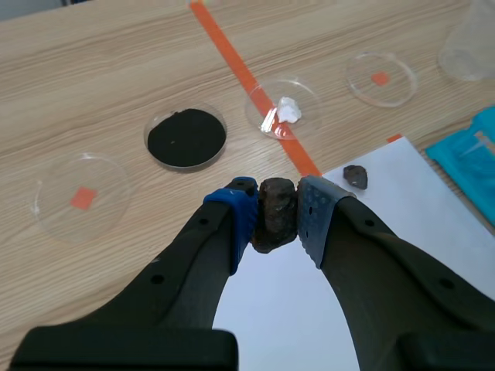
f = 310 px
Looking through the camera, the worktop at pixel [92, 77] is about 35.8 cm away.
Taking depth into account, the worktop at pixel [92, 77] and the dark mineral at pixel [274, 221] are 33.6 cm apart.
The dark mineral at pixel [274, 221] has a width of 1.7 cm.
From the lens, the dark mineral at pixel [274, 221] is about 13.2 cm away.
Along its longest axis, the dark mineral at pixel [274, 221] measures 3.2 cm.
